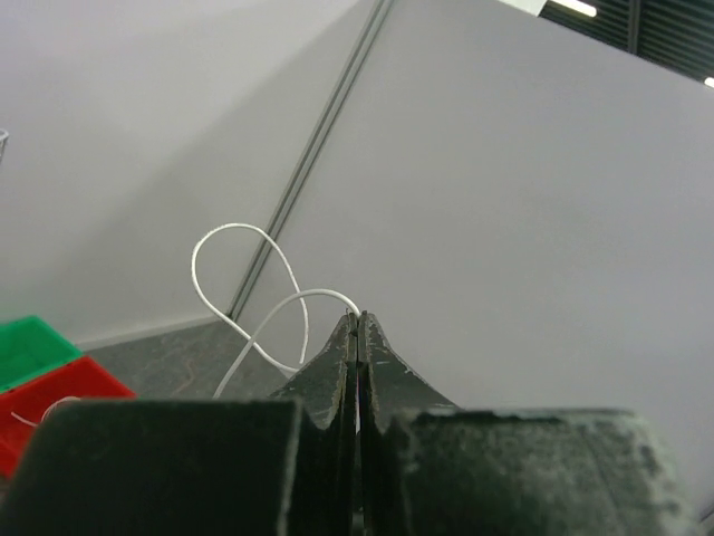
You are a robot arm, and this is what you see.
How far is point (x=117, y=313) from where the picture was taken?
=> The camera is 890 mm from point (x=117, y=313).
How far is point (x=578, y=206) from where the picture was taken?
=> The camera is 772 mm from point (x=578, y=206).
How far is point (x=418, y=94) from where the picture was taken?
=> The camera is 911 mm from point (x=418, y=94).
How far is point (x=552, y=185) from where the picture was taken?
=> The camera is 792 mm from point (x=552, y=185).
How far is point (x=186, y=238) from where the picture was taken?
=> The camera is 916 mm from point (x=186, y=238).
